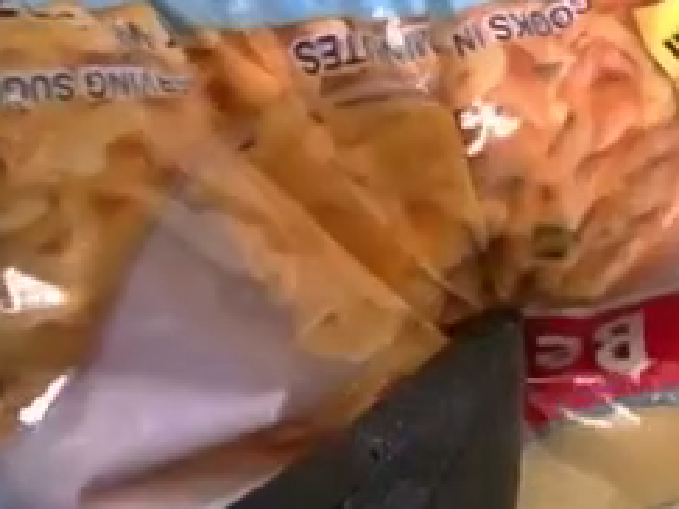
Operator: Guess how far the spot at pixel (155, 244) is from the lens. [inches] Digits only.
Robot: 4.5
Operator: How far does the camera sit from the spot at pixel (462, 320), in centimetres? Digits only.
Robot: 11.7
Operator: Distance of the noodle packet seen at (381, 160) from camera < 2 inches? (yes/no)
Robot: no
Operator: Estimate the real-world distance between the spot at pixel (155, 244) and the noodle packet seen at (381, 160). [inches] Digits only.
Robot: 1.1
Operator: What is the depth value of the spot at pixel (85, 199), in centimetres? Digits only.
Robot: 11.4
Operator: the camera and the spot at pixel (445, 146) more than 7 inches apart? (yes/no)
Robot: no
